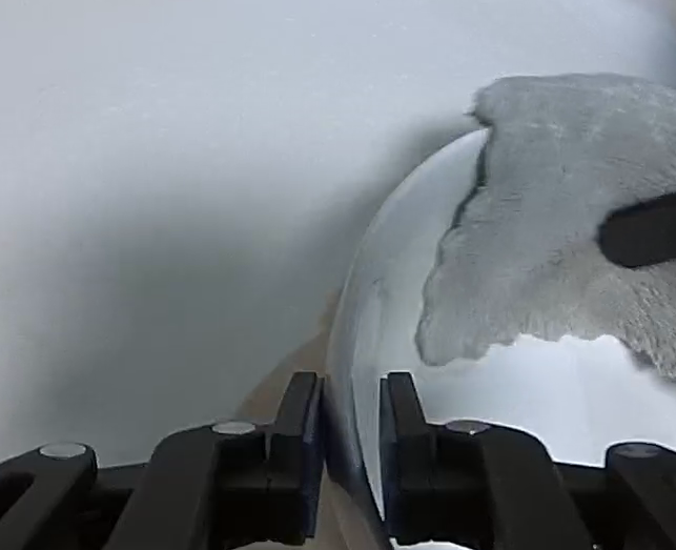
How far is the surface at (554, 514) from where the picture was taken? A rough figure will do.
About 3 in.
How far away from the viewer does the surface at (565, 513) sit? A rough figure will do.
About 3 in.
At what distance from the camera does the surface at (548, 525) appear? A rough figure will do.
About 3 in.
